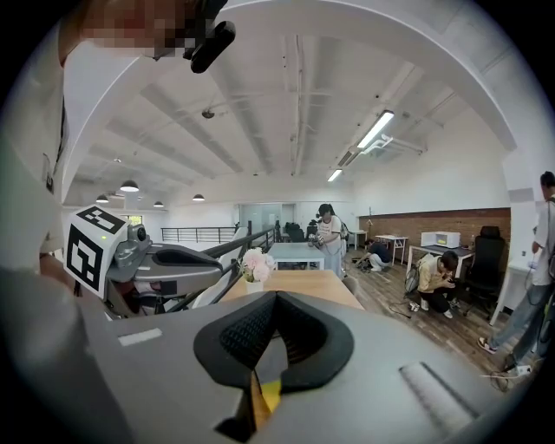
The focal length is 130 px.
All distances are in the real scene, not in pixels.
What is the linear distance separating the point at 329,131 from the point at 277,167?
110.88 inches

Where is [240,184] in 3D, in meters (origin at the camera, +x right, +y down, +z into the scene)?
(-1.664, -1.845, 5.672)

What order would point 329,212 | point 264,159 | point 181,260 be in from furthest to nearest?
1. point 264,159
2. point 329,212
3. point 181,260

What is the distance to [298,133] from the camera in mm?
2722

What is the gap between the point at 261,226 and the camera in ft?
19.462

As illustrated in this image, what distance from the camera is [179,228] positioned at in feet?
19.709

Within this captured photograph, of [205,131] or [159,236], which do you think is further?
[159,236]

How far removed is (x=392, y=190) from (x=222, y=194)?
6514 mm

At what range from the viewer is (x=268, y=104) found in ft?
6.769

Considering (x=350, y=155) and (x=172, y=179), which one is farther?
(x=172, y=179)

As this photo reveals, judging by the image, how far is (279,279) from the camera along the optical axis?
0.981 m

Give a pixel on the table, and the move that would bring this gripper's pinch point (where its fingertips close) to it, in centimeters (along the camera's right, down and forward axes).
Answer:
(299, 282), offset (17.2, 37.2, 81.7)

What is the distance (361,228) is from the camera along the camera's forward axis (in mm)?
5068

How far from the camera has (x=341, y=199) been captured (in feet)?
17.798

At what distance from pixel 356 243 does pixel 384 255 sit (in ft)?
8.575

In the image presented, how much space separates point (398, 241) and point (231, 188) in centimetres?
647.7

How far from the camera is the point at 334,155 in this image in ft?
12.484

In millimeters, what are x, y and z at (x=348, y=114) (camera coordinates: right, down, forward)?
(1441, -2266, 2007)
